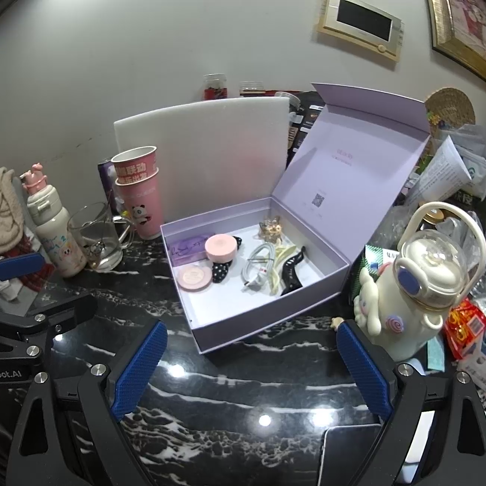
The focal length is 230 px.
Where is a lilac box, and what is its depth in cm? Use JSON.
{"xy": [365, 142], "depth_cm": 29.1}
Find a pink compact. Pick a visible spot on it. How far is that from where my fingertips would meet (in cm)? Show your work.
Where the fingertips would meet: at (254, 318), depth ≈ 12.9 cm
Pink compact: at (220, 247), depth ≈ 35.3 cm
Forward = object depth − fingertip depth = 35.3 − 12.9 = 22.4 cm
Right of the fingertips ≈ -5.1 cm
Down from the fingertips ≈ -4.9 cm
Straight-line distance = √(forward² + right² + down²) = √(22.4² + (-5.1)² + (-4.9)²) = 23.5 cm
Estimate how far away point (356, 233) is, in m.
0.29
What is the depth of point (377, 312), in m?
0.20
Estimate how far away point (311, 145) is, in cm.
37.7
